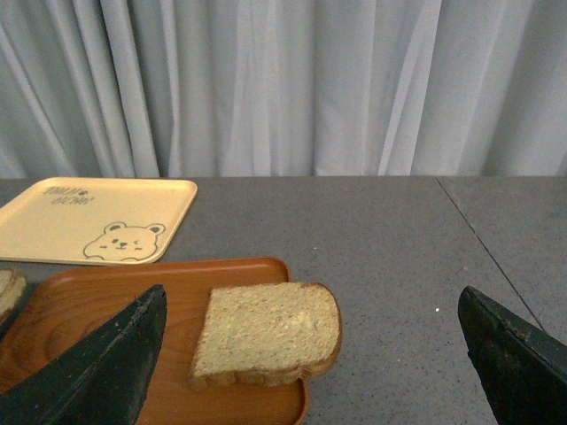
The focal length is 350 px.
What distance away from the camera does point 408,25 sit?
50.6 centimetres

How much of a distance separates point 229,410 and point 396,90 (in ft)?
1.66

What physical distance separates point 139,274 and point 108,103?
0.33 m

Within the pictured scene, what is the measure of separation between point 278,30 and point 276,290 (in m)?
0.40

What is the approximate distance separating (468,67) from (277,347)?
511 millimetres

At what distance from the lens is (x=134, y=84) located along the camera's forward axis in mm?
582

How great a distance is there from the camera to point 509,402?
7.9 cm

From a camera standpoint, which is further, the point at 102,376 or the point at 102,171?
the point at 102,171

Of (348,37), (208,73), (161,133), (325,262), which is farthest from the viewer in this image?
(161,133)

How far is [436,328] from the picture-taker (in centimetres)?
38.3

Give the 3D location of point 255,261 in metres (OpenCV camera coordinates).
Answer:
(-0.037, 0.059, 0.466)

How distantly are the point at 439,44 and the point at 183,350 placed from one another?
55.4 centimetres

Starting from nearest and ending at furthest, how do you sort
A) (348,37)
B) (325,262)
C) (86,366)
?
(86,366) < (325,262) < (348,37)

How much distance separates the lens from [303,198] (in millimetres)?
616

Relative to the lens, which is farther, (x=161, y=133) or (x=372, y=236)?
(x=161, y=133)

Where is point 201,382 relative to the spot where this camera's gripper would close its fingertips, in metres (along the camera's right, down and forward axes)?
(-0.083, 0.131, 0.222)

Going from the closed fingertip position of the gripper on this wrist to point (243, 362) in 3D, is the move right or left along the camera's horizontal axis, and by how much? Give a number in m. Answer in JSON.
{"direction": "left", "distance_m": 0.045}

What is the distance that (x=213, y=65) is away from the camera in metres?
0.57

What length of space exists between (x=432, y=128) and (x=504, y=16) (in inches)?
7.35

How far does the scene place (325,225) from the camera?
0.55 metres

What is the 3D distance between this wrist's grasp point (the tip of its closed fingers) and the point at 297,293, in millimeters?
288

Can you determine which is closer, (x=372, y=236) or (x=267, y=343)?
(x=267, y=343)

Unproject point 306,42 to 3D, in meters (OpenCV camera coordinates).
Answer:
(0.036, -0.281, 0.565)

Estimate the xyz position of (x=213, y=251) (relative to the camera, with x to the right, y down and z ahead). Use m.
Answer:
(-0.098, 0.050, 0.498)

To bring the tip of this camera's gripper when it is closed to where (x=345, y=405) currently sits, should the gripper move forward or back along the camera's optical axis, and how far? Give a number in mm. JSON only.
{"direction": "forward", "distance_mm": 214}

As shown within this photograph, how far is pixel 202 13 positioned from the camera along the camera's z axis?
535 mm

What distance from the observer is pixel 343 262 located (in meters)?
0.48
